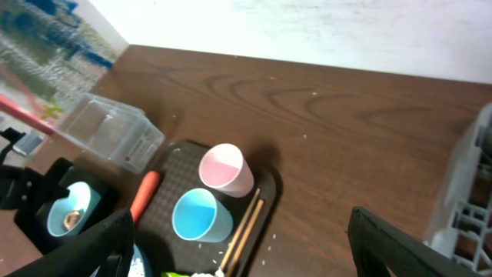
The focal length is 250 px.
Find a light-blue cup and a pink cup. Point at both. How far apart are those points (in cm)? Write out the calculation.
Light-blue cup: pixel (202, 218), depth ≈ 42.1 cm
Pink cup: pixel (224, 171), depth ≈ 42.9 cm
Offset across the image ≈ 8.7 cm
Depth offset = 42.9 − 42.1 = 0.8 cm
Straight-line distance = √(offset across the image² + depth offset²) = √(8.7² + 0.8²) = 8.7 cm
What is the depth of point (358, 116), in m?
0.45
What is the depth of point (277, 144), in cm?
48.3
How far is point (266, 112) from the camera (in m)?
0.54
